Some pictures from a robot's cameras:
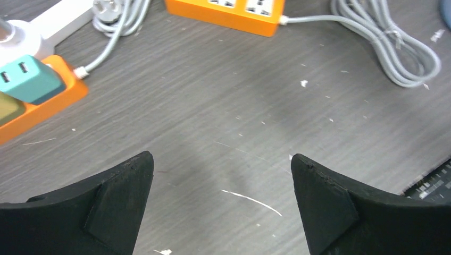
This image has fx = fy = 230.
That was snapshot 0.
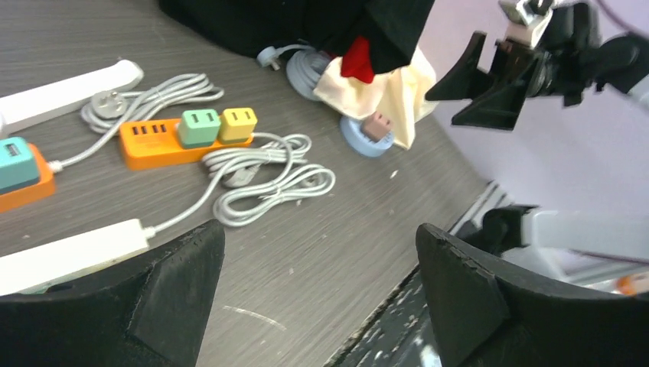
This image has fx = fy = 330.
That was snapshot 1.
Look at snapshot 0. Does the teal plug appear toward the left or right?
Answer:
left
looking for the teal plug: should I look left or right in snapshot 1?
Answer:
left
